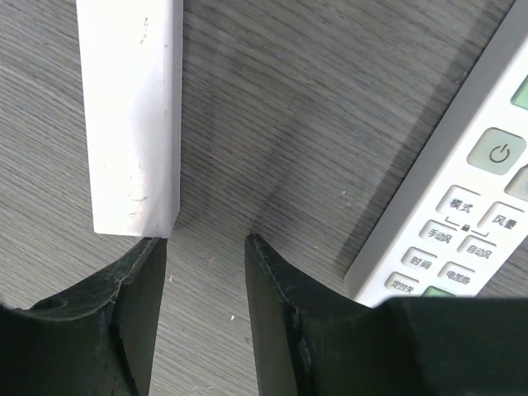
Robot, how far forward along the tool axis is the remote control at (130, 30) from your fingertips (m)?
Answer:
0.024 m
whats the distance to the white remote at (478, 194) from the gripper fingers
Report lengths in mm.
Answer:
96 mm
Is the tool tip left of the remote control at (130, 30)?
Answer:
nope
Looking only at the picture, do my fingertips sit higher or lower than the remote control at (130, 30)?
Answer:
lower
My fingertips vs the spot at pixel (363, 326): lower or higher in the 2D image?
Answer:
higher
